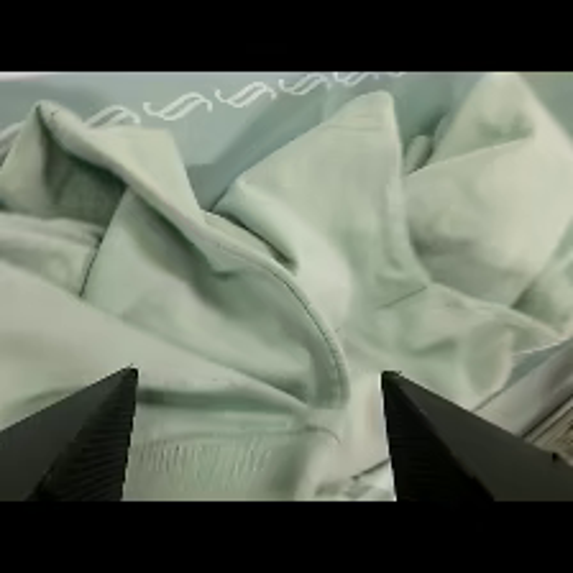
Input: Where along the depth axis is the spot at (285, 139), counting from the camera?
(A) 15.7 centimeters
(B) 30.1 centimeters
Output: (B)
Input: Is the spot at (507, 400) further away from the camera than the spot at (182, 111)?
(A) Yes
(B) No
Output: (A)
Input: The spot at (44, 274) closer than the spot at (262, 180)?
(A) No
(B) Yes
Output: (B)
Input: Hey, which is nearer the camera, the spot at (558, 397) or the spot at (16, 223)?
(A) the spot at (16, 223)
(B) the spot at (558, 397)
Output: (A)
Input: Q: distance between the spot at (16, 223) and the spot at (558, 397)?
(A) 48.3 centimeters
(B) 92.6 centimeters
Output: (A)
